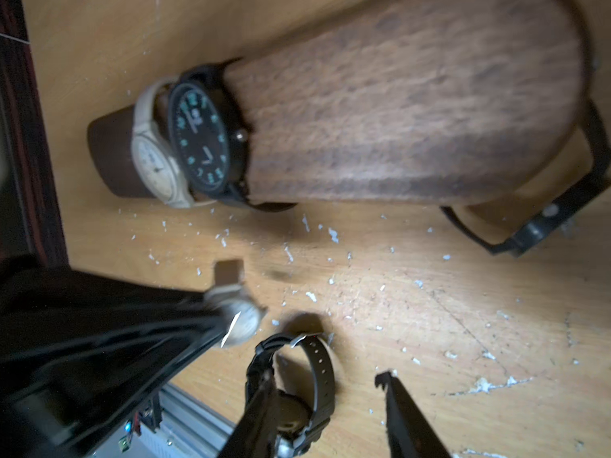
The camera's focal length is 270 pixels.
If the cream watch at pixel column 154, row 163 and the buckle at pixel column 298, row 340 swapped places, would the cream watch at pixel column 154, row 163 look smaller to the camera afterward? yes
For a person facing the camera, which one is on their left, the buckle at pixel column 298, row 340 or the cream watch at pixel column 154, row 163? the buckle
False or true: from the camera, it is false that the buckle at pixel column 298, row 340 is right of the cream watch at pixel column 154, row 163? false
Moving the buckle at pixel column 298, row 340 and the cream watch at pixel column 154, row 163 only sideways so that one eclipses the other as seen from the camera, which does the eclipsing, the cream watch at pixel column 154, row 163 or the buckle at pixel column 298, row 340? the cream watch
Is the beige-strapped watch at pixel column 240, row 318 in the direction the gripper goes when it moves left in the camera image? yes
